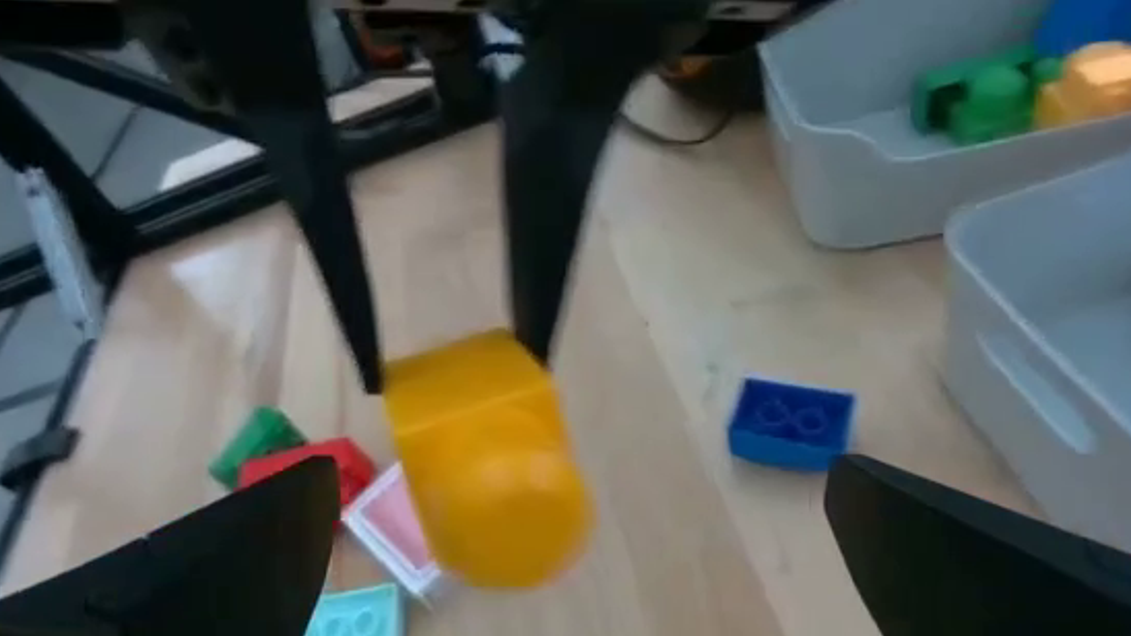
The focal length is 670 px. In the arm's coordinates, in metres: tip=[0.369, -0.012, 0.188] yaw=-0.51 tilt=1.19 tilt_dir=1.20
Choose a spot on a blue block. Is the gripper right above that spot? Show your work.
Blue block: pixel (793, 424)
Spot straight below the gripper: (581, 480)
Error right in the image ≈ 0.062 m
Error up in the image ≈ 0.125 m
Image right, in the arm's axes = (cos(yaw), sin(yaw)) = (cos(-0.51), sin(-0.51)) = (0.873, -0.488)
Image up, in the arm's axes = (-sin(yaw), cos(yaw)) = (0.488, 0.873)
Move = error right * image right + error up * image up = 0.062 * (0.873, -0.488) + 0.125 * (0.488, 0.873) = (0.115, 0.079) m
Goal = tip + move = (0.369, -0.012) + (0.115, 0.079) = (0.484, 0.067) m
Distance to move = sqrt(0.115^2 + 0.079^2) = 0.140 m
Lined up (within 0.02 m)? 0.140 >= 0.02, so no
